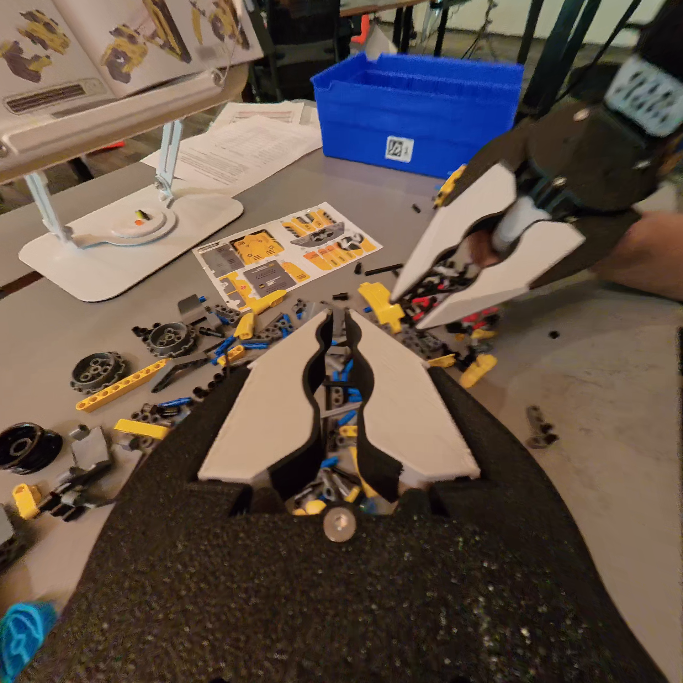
1. what is distance of the sticker sheet at 288,255 to the camera
No need to be exact. Reply in plain English.
Along the camera's viewing axis, the sticker sheet at 288,255 is 0.34 metres out.
2. How far is the open instruction booklet at 122,40 to the sticker sheet at 288,255? No need to be exact. Reply in plain English.
The actual distance between the open instruction booklet at 122,40 and the sticker sheet at 288,255 is close to 0.20 metres.
3. Please report the distance between the lens and the white stand at 129,236. No need to be exact. Reply in plain English.
The depth of the white stand at 129,236 is 0.34 metres.
4. Of the blue bin at 417,114 and the grey tabletop at 609,388, which is a longer way from the camera? Reply in plain English.
Of the blue bin at 417,114 and the grey tabletop at 609,388, the more remote from the camera is the blue bin.
5. Let me know the depth of the open instruction booklet at 122,40. No need to be exact. Reply in plain English.
The open instruction booklet at 122,40 has a depth from the camera of 0.22 metres.
